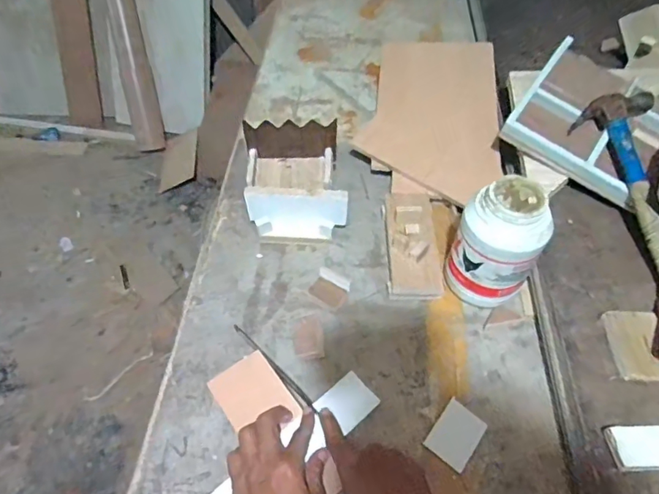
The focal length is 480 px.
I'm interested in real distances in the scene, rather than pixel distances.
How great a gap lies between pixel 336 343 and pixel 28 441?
1193mm

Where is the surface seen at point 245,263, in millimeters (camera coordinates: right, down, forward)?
(-114, 23, 660)

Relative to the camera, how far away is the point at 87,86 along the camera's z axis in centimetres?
219.9

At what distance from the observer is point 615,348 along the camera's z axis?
52.5 cm

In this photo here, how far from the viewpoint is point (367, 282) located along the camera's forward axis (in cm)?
64.2

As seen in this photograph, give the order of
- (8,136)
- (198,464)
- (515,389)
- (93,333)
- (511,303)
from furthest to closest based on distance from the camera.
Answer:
(8,136) > (93,333) > (511,303) > (515,389) > (198,464)

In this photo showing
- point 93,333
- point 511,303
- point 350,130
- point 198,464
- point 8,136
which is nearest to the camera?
point 198,464

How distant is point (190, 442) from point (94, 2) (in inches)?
85.78

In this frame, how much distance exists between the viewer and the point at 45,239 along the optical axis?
183.9 centimetres

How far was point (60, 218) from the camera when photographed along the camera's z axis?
189.8cm

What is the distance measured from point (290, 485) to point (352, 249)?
0.341 m

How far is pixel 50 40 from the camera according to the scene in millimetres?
2330

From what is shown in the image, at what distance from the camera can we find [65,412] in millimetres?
1350

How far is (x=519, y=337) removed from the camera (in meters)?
0.582

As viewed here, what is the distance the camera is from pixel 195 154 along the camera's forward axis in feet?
6.722

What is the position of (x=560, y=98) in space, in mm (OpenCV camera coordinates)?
(333, -215, 698)

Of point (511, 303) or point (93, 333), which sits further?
point (93, 333)

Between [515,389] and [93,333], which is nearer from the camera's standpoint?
[515,389]

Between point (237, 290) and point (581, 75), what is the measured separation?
1.909 ft

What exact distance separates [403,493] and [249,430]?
151 millimetres

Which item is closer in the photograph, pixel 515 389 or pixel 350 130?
pixel 515 389

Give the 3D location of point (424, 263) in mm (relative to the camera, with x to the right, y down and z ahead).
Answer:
(121, 21, 617)

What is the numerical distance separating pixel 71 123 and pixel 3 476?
5.111 ft
